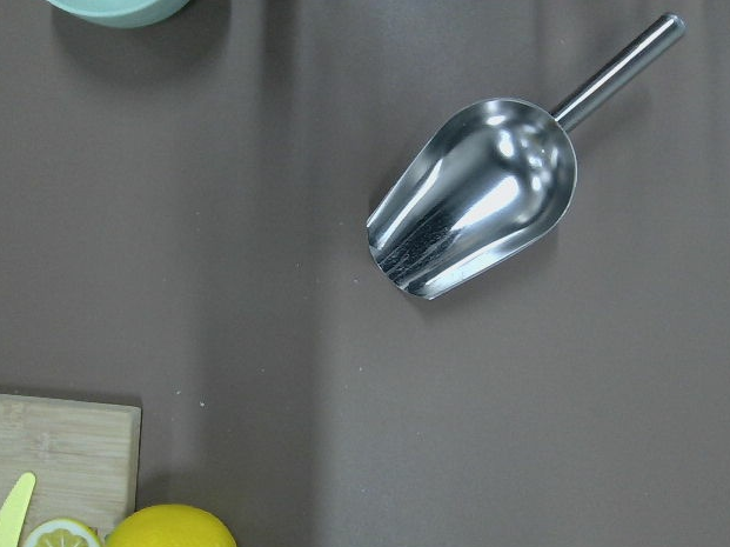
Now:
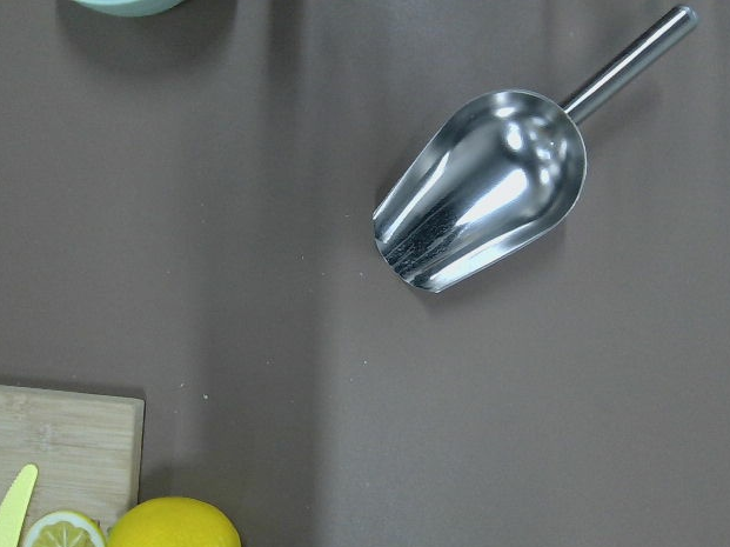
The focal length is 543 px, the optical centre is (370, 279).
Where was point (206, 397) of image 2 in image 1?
[203, 404]
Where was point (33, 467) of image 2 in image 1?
[31, 475]
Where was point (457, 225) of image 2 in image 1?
[451, 232]
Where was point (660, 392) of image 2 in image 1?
[653, 396]
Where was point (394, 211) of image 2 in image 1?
[388, 218]
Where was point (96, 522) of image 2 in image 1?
[94, 530]
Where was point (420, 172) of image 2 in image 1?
[413, 179]
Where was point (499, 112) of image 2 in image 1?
[490, 120]
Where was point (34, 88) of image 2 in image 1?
[31, 99]
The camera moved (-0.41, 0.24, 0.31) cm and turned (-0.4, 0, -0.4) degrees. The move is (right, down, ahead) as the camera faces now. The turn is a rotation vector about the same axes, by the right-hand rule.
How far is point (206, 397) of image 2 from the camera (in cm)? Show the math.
In image 1: (203, 404)
Lens distortion: small
Corrected for the turn = (203, 404) rotated by (0.4, 0, 0.4) degrees = (202, 399)
Shift in x = 202 − 206 = -4 px, too small to triangulate
Depth by eye ≈ 39.1 cm
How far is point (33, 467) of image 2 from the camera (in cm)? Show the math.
In image 1: (31, 475)
Lens distortion: small
Corrected for the turn = (31, 475) rotated by (0.4, 0, 0.4) degrees = (30, 468)
Shift in x = 30 − 33 = -3 px, too small to triangulate
Depth by eye ≈ 37.9 cm
